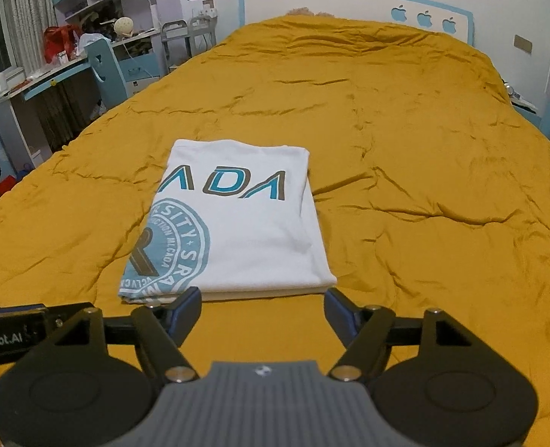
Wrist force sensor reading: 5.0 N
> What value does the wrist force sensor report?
The wrist force sensor reports 5.0 N.
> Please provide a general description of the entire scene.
A white fabric item with dark lettering and a blue-grey patterned area rests on a wrinkled mustard-yellow cover. A desk and a chair are visible in the background at the upper left. Black gripper parts appear along the lower edge of the photograph.
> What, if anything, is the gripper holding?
Nothing.
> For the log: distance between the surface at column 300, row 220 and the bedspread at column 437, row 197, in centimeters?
25.3
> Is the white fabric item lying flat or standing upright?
Lying flat.
